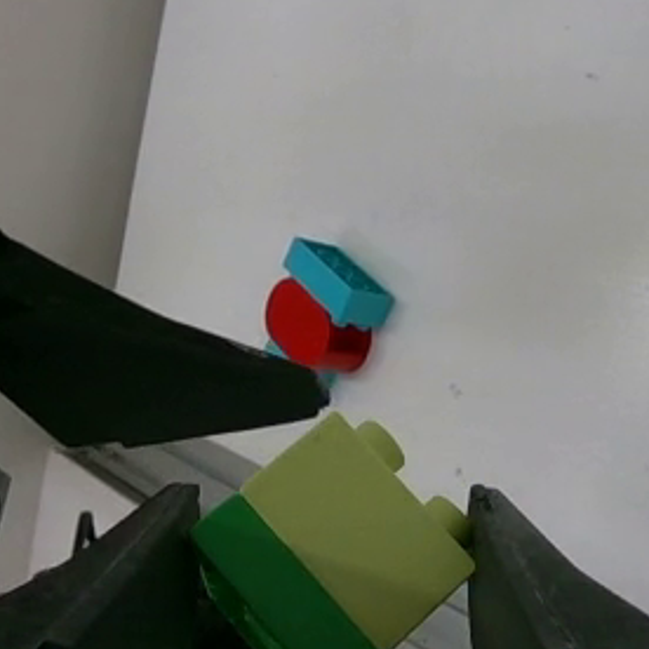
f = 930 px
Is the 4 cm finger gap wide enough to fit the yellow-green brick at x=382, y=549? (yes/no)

yes

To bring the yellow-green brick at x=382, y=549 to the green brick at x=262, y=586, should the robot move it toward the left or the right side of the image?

left

